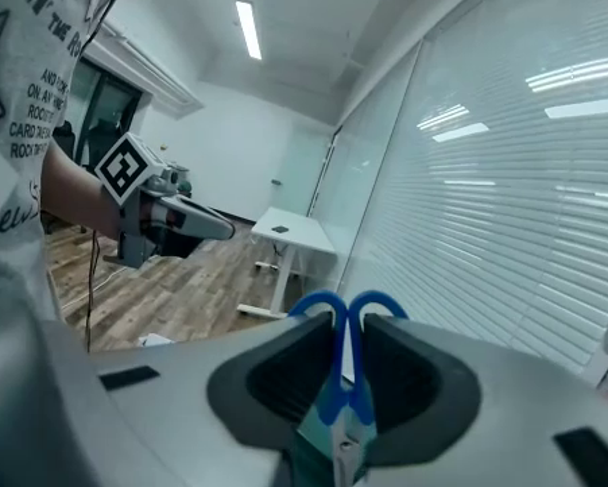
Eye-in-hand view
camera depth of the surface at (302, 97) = 372 cm
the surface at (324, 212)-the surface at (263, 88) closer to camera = the surface at (324, 212)
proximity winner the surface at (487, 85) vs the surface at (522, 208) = the surface at (522, 208)
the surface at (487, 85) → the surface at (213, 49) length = 531 cm
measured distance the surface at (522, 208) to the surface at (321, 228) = 198 cm
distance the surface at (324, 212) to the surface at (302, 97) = 303 cm
